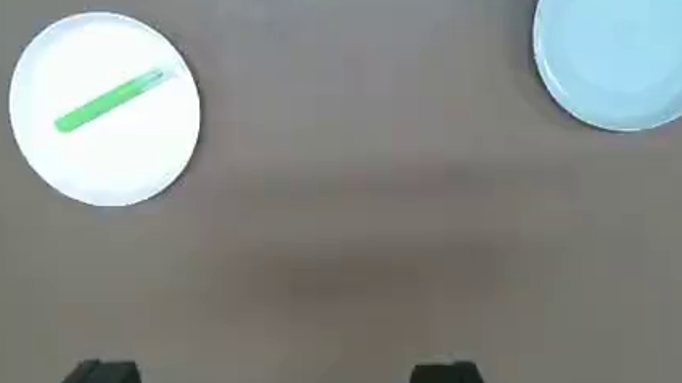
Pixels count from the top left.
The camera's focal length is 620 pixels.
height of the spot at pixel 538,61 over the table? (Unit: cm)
It's 1.5 centimetres up.

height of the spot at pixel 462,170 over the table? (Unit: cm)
Its height is 0.0 centimetres.

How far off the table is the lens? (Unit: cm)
It's 60.4 centimetres up.

